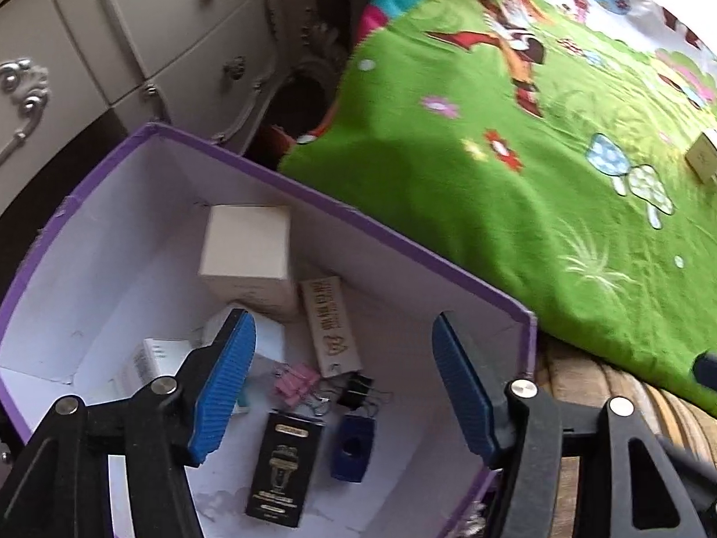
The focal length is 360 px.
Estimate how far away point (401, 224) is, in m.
0.20
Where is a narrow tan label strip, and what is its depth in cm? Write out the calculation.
Pixel: (334, 326)
Opposite edges: (310, 330), (349, 321)
Span in the image = sqrt((349 - 310)^2 + (330 - 321)^2) = 40 px
Real span: about 3.1 cm
Distance = focal length * real span / span in the image = 360 * 3.1 / 40 = 27.9 cm
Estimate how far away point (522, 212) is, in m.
0.19
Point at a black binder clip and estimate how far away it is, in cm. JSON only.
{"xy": [357, 390], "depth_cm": 24.4}
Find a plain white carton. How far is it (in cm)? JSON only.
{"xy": [247, 253], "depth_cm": 20.8}
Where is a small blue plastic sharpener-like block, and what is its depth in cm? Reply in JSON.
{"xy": [352, 448], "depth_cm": 21.8}
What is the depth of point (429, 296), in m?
0.22
